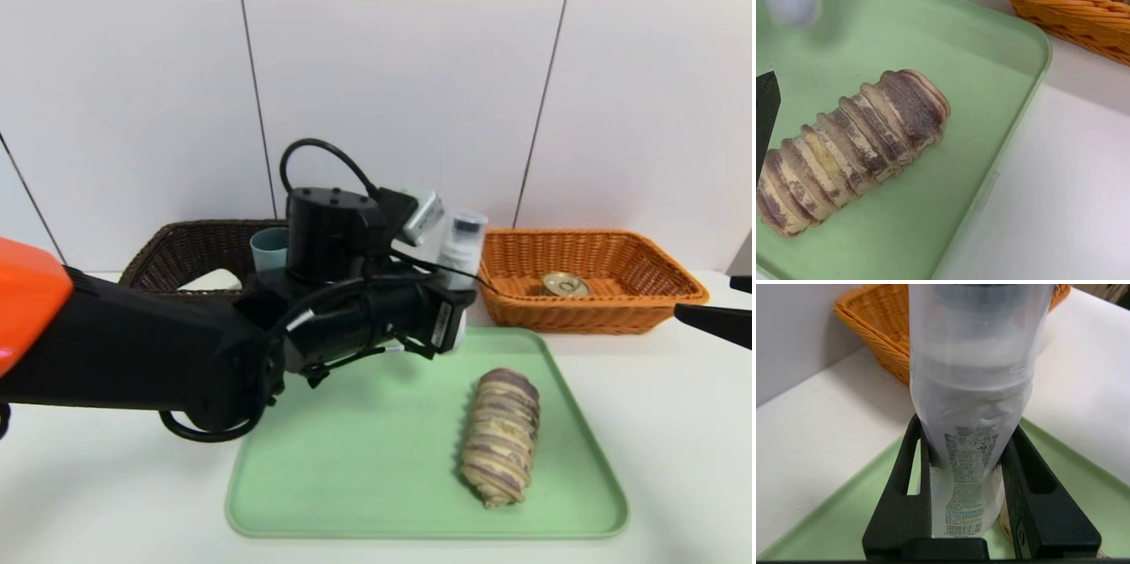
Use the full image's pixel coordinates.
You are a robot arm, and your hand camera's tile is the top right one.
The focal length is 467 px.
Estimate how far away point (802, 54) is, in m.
0.412
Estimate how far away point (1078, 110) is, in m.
0.354
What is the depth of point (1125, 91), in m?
0.357
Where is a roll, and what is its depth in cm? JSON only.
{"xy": [854, 150], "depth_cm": 31.4}
